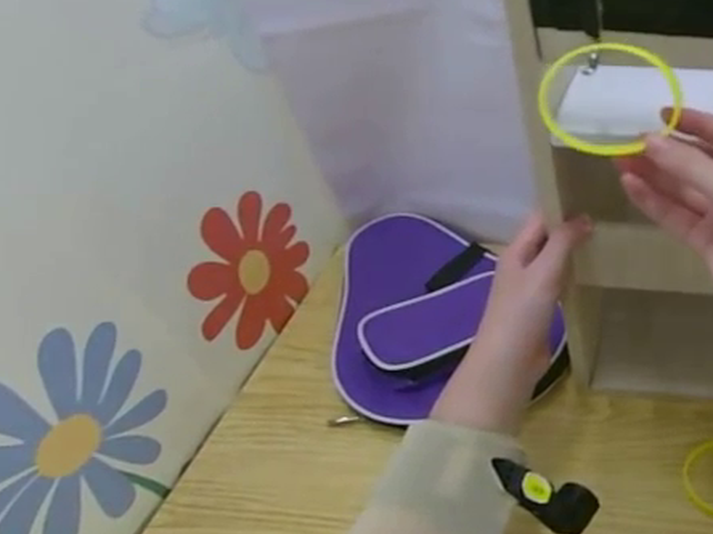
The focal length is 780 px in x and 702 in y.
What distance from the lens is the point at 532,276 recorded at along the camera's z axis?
0.490 meters

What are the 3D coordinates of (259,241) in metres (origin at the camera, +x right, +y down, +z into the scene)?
(-0.077, -0.025, 0.750)

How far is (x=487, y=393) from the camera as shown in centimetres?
46.9

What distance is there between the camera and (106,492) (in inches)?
24.83

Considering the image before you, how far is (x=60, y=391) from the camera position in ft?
1.937

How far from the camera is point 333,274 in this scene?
818mm

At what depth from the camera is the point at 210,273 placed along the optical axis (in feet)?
2.300

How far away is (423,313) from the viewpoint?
2.290 feet

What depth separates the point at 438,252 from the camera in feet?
2.564

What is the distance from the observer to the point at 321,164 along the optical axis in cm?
77.4
